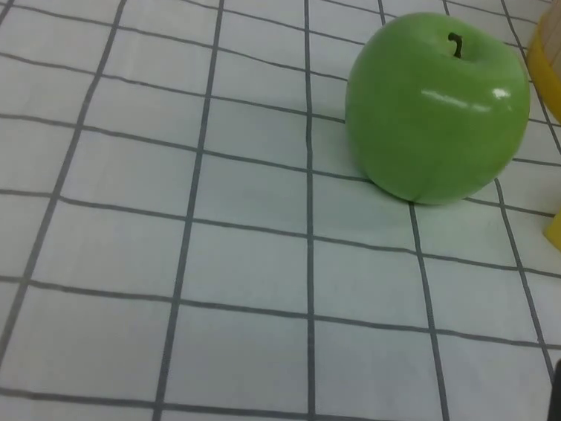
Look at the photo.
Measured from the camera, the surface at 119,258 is 25cm away.
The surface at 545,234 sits 30cm from the camera.
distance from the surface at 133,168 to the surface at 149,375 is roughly 9cm
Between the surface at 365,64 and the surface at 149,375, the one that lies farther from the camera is the surface at 365,64.
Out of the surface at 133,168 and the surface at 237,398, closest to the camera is the surface at 237,398.
